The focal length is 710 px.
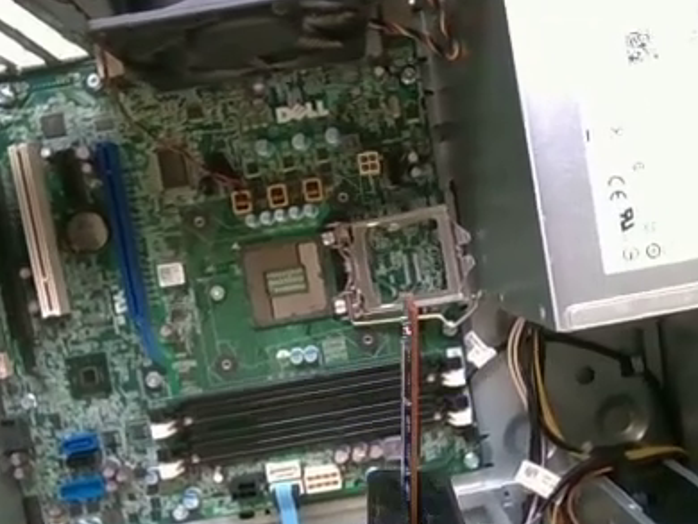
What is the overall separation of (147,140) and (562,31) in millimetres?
219

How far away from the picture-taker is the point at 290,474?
1.189 ft

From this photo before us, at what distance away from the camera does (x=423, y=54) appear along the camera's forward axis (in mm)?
366

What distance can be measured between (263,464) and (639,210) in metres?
0.232

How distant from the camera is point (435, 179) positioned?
1.200ft

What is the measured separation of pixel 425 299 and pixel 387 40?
0.131 m

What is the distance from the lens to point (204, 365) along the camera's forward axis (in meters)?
0.367

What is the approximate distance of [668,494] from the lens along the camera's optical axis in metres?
0.302

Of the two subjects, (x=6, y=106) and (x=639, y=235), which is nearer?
(x=639, y=235)

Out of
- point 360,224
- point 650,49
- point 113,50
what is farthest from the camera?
point 360,224

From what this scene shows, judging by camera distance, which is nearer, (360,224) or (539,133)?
(539,133)

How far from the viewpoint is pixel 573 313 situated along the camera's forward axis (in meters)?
0.226

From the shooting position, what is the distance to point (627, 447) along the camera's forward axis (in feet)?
1.159

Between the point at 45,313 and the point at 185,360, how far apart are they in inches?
2.83

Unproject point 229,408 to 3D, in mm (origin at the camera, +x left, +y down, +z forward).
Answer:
(61, 76, 363)

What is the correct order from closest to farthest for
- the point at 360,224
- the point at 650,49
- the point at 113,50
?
the point at 650,49 < the point at 113,50 < the point at 360,224

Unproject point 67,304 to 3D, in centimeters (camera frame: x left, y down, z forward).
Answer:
(14.4, 2.2, 36.2)

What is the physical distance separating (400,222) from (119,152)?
146 mm

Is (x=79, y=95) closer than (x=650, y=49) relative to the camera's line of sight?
No

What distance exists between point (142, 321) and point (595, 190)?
231 millimetres

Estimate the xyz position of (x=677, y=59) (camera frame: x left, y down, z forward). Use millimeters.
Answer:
(-104, -64, 224)

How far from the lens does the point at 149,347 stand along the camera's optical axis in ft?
1.199

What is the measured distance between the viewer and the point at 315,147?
1.198 ft
